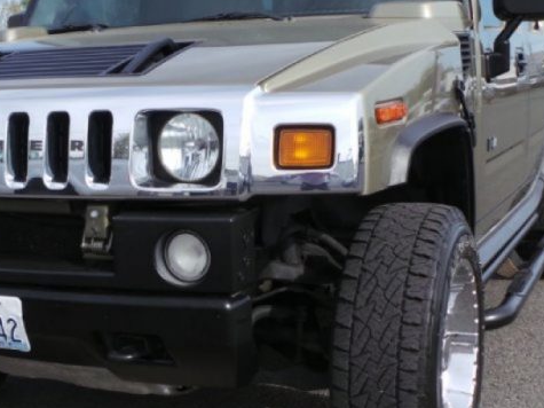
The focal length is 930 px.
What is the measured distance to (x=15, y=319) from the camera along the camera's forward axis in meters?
2.58

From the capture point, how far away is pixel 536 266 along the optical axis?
4.50m

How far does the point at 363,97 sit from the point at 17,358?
49.8 inches

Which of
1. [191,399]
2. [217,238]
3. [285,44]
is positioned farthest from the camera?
[191,399]

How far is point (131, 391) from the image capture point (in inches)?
111

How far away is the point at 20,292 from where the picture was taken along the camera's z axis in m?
2.55

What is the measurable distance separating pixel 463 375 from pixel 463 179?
2.22ft

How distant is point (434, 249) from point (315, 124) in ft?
1.75

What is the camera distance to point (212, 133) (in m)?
2.42

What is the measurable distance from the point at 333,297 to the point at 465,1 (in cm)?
144

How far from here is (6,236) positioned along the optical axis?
2805 millimetres

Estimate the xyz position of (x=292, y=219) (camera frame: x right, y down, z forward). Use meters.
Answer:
(0.06, 0.05, 2.77)

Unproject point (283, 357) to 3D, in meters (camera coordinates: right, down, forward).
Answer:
(0.04, 0.49, 3.01)

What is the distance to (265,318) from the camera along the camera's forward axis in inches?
112

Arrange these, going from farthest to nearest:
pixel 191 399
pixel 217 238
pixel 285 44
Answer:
pixel 191 399, pixel 285 44, pixel 217 238

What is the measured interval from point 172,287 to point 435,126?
1.00m

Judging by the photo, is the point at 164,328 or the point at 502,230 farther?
the point at 502,230

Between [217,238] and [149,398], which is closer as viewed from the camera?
[217,238]

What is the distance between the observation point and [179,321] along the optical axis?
2.41m

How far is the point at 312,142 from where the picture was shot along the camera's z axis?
7.87 ft

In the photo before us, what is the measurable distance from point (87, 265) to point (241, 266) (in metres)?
0.46

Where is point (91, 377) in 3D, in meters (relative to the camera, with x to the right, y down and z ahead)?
(-0.54, 0.52, 2.75)

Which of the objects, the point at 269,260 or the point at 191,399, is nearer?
the point at 269,260
